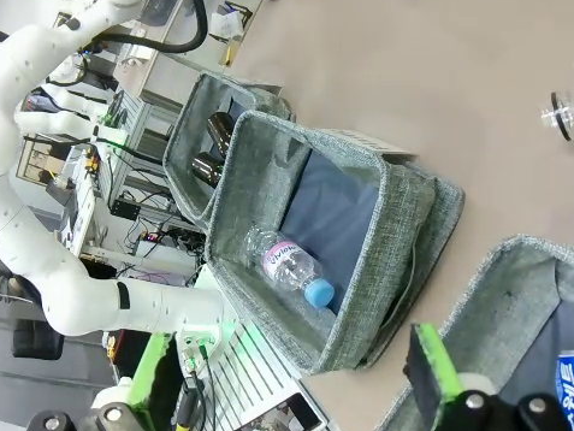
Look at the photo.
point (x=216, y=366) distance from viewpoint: 92 centimetres
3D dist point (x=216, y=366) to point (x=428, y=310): 65 centimetres
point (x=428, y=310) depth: 40 centimetres
